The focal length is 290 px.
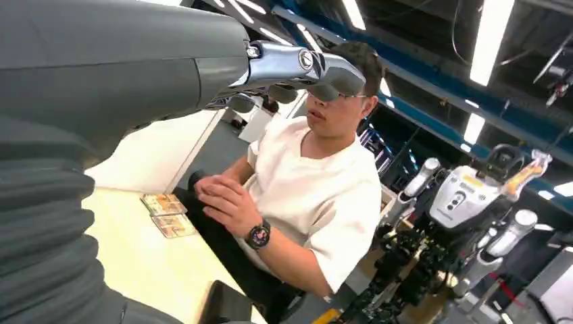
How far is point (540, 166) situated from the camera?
158.2 cm

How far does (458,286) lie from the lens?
1.645m

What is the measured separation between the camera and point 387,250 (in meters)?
2.024

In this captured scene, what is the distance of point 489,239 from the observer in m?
1.569
